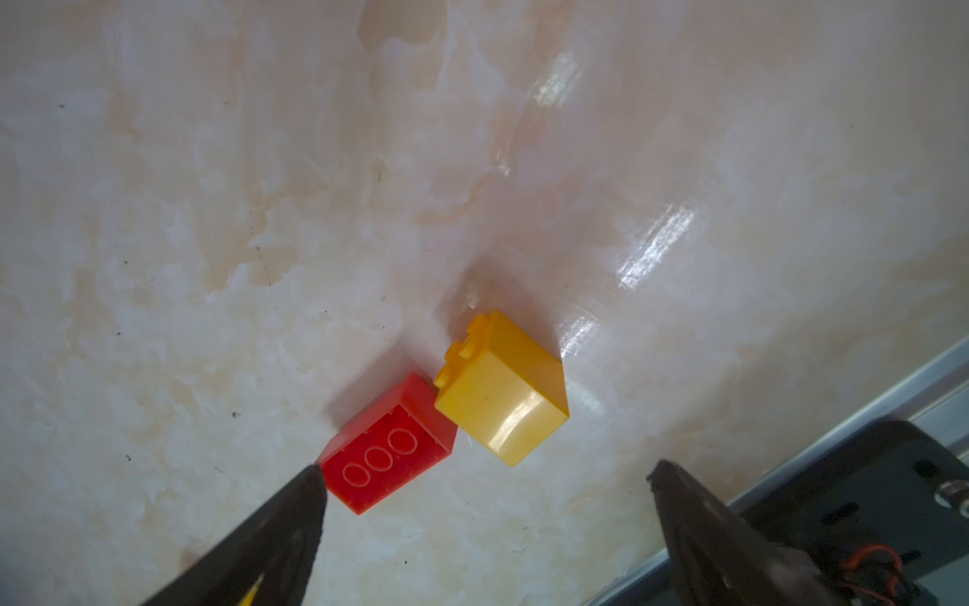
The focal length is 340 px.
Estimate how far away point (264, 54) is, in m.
0.120
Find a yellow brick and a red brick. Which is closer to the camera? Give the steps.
Yellow brick: at (502, 387), depth ≈ 11.8 cm
Red brick: at (389, 451), depth ≈ 14.8 cm
Compare the depths: 11.8 < 14.8
Closer: yellow brick
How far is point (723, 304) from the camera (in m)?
0.131
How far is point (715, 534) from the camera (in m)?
0.076
